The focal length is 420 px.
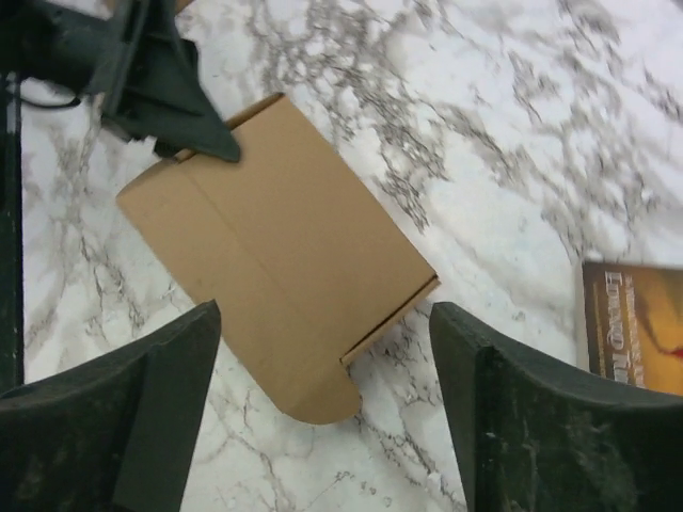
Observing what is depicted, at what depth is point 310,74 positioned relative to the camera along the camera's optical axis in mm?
452

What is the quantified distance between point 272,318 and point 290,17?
1.288 ft

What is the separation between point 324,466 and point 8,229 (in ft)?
1.341

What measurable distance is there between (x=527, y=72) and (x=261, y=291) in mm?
339

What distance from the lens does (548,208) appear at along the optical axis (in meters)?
0.351

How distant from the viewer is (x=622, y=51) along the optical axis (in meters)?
0.400

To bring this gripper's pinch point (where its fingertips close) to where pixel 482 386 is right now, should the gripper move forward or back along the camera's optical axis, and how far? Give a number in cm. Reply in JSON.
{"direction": "back", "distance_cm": 5.5}

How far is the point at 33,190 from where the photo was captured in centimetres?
45.4

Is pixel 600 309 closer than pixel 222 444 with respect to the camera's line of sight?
Yes

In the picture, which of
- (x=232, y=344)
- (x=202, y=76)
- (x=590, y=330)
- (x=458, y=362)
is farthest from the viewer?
(x=202, y=76)

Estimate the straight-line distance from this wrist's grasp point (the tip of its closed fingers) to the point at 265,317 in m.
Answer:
0.127

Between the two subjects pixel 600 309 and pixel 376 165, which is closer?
pixel 600 309

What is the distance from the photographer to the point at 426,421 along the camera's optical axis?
30.5 cm

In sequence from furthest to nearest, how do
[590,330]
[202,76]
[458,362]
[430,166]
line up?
[202,76]
[430,166]
[590,330]
[458,362]

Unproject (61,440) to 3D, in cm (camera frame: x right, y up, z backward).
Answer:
(-4.2, -2.7, -6.2)

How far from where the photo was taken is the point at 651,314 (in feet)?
0.959

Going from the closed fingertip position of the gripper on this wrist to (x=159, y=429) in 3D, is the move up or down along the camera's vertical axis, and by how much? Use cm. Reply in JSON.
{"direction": "down", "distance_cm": 2.1}

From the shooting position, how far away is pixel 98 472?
0.236ft

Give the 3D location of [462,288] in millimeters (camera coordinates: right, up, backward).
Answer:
(96, -25, -337)

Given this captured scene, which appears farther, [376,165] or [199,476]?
[376,165]

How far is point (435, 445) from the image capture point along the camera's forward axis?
0.298 m

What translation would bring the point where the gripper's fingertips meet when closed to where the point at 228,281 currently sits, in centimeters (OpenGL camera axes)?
(-6.7, 0.3, -12.1)

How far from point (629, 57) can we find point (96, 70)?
1.499 feet

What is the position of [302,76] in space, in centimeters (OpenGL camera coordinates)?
(-4.4, 19.7, -45.3)

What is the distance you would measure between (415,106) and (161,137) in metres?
0.246

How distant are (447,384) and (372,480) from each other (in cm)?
20.9

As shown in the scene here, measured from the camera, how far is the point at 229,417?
0.328m
